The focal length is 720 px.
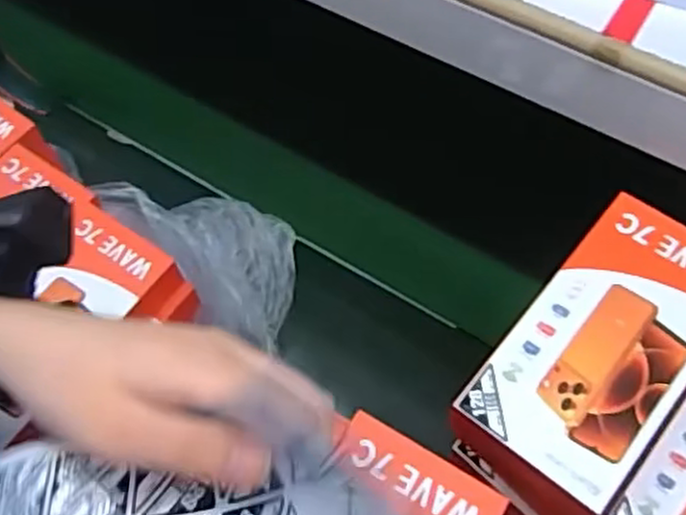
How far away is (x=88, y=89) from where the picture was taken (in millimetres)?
910

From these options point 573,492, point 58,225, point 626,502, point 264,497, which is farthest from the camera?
point 626,502

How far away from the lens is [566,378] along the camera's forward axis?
0.41 meters

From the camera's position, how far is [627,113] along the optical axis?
0.43m

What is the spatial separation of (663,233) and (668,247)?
0.034ft

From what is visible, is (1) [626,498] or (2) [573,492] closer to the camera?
(2) [573,492]

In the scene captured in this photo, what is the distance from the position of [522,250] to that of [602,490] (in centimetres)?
40.7

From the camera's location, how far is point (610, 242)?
0.45 m

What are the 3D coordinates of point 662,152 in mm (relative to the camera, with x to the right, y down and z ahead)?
(187, -62, 434)

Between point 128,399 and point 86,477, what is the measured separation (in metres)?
0.07

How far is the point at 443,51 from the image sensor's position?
46.7 cm

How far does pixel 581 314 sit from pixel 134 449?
11.17 inches

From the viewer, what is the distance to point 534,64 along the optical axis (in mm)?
436

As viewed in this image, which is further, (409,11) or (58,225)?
(409,11)

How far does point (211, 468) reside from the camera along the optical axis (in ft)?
0.79

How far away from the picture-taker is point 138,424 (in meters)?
0.24

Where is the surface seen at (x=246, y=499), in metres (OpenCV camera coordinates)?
(-0.035, 0.088, 0.262)

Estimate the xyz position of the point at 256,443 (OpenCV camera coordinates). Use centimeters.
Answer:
(-3.0, 6.3, 24.4)

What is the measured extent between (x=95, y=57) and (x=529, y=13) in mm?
717

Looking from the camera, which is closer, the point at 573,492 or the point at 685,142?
the point at 573,492

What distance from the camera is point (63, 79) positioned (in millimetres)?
914

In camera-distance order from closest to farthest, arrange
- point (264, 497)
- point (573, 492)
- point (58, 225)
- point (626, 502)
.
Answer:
point (264, 497) < point (58, 225) < point (573, 492) < point (626, 502)

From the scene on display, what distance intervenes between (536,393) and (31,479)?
26.3 centimetres
